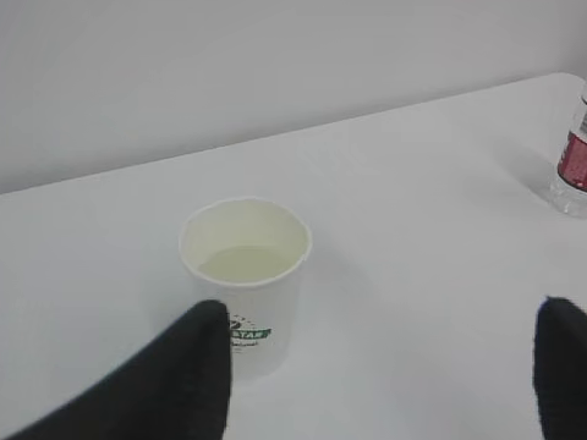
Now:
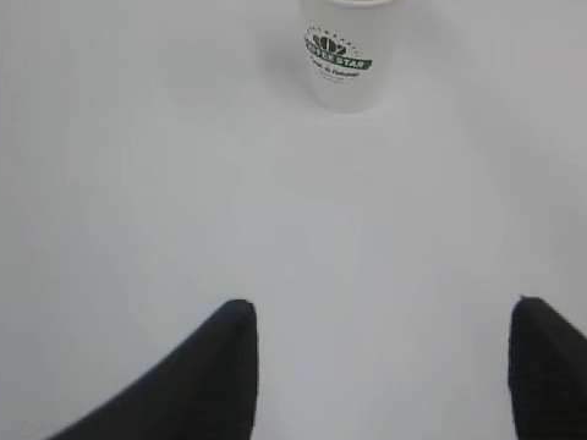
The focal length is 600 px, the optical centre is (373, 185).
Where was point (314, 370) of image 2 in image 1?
out of view
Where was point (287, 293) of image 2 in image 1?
out of view
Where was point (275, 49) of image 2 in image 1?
[172, 308]
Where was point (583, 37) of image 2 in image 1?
[486, 263]
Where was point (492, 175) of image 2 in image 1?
[410, 438]
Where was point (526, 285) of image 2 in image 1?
out of view
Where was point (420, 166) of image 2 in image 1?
[331, 437]
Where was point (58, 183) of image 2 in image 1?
out of view
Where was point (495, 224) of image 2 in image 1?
out of view
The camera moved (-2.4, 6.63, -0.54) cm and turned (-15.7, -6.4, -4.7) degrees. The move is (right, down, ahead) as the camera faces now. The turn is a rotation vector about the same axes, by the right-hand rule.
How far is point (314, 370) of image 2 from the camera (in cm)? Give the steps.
Match in image 1: out of view, so can't triangulate
Depth ≈ 34.8 cm
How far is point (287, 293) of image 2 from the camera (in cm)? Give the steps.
Match in image 1: out of view, so can't triangulate
Depth ≈ 37.6 cm
